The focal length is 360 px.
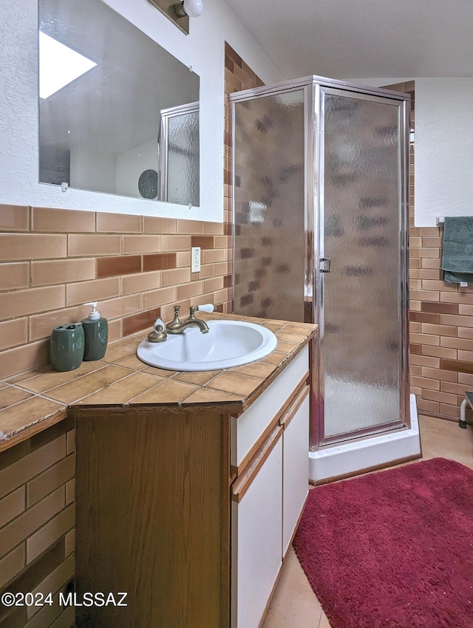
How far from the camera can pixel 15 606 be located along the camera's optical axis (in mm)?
892

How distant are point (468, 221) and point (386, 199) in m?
0.75

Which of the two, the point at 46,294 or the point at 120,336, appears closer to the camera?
the point at 46,294

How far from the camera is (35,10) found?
0.87m

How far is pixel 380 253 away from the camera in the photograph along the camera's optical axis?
1876 millimetres

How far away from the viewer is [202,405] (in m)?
0.75

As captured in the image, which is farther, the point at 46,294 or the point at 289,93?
the point at 289,93

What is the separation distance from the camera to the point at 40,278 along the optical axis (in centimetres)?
90

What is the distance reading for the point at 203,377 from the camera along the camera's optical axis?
0.89m

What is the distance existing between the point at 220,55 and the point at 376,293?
4.53ft

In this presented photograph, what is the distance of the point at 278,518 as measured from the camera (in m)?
1.12

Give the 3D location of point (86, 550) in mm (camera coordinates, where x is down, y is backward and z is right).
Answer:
(650, -997, -411)

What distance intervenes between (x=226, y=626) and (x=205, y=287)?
3.89 ft

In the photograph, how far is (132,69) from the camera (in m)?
1.17

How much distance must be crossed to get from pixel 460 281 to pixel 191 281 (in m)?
1.76

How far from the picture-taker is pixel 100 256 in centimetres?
107

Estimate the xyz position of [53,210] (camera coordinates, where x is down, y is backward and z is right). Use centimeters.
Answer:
(-26, -92, -46)

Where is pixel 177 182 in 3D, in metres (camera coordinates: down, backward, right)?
(-0.51, -1.40, -0.23)

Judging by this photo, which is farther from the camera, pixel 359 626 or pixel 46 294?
pixel 359 626

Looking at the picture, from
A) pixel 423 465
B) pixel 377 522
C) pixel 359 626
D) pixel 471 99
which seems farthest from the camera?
pixel 471 99

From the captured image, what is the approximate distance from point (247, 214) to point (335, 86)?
706mm

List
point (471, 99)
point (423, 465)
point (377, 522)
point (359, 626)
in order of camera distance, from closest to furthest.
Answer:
point (359, 626)
point (377, 522)
point (423, 465)
point (471, 99)

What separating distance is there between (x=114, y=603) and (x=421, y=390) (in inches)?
88.4
